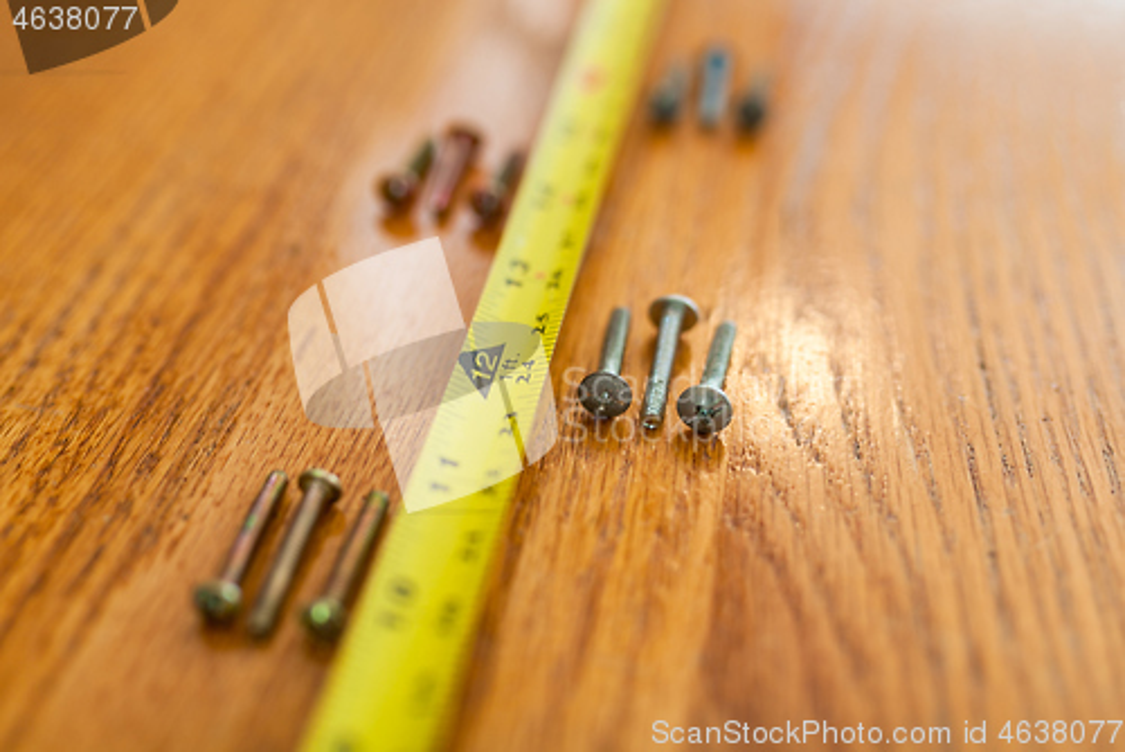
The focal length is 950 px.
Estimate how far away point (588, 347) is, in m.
0.18
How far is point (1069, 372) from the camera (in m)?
0.18
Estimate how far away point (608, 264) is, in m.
0.19
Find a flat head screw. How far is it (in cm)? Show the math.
Location: (293, 550)
Edges: (255, 636), (327, 471)
Size in pixels = √((327 − 255)² + (636 − 471)²) = 180 px
Physical size ≈ 2.7 cm
Depth = focal length × physical size ÷ size in pixels = 950 × 2.7 ÷ 180 = 14.2 cm
